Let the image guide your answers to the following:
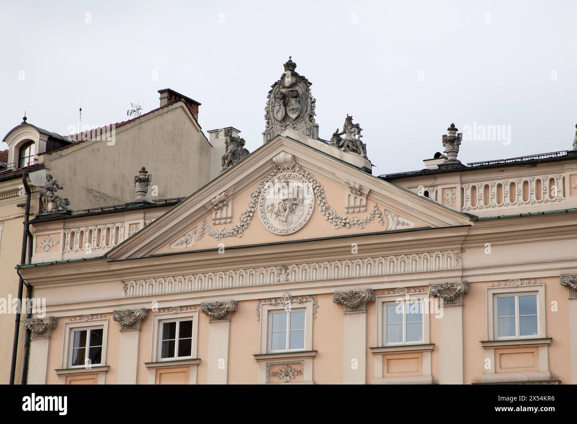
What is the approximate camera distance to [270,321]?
28297mm

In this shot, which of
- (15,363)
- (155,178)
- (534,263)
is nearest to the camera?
(534,263)

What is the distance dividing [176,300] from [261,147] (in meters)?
4.34

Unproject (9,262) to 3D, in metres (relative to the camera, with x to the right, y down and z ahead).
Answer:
(-7.58, 1.37, 32.38)

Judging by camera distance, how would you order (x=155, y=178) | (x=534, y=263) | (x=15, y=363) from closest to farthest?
(x=534, y=263), (x=15, y=363), (x=155, y=178)

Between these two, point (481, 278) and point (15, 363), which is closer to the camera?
point (481, 278)

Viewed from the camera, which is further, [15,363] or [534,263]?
[15,363]

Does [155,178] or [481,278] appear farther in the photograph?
[155,178]

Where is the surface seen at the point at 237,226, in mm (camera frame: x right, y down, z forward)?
(-1253, 352, 29141)

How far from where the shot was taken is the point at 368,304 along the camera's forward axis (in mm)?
27328

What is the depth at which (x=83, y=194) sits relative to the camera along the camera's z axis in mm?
34281

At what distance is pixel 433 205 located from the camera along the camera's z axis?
2675 centimetres

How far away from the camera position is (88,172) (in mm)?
34594

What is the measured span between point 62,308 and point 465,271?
1079cm

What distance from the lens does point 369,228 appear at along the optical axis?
90.6 ft

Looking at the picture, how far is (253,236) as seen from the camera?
28.9m

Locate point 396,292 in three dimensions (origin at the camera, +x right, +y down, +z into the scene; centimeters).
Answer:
(245, 182, 2708)

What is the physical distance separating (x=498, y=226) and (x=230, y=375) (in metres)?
7.27

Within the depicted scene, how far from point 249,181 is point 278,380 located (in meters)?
4.98

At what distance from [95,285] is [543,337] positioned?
11.7 meters

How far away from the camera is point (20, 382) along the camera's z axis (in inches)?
1217

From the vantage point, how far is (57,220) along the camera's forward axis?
3184 cm
